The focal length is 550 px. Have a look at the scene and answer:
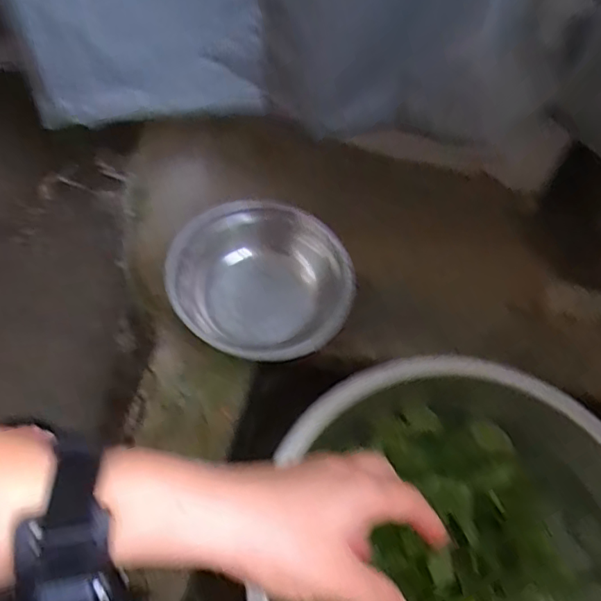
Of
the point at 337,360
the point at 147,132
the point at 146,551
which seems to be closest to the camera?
the point at 146,551

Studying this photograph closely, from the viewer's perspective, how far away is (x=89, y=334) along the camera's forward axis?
807mm

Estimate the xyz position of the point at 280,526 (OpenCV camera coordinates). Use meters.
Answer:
(-0.009, 0.099, 0.242)

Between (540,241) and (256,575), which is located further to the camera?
(540,241)

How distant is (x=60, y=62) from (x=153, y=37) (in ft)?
0.429

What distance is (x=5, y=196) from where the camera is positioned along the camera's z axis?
90.6 centimetres

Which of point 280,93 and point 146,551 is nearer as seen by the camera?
point 146,551

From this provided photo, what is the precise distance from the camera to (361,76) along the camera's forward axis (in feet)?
2.303

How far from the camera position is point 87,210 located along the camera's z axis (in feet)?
2.936

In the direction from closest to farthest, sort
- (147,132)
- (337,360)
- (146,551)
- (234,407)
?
(146,551) → (234,407) → (337,360) → (147,132)

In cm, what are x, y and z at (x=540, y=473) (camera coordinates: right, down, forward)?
(26.8, 19.3, 61.3)

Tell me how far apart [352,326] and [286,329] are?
584 mm

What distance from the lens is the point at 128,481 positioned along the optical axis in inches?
9.05

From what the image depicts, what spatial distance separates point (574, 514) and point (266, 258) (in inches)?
17.79

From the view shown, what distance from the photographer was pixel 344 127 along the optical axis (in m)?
0.791

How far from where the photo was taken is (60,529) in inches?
8.53

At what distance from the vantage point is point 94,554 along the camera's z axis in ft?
0.735

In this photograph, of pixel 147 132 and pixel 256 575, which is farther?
pixel 147 132

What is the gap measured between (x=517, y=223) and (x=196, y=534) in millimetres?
867

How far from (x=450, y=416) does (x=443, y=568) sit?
188mm

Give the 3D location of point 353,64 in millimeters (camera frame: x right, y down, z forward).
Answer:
(66, -293, 682)

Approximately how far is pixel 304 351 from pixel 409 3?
39.6cm

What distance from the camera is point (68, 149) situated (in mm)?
926
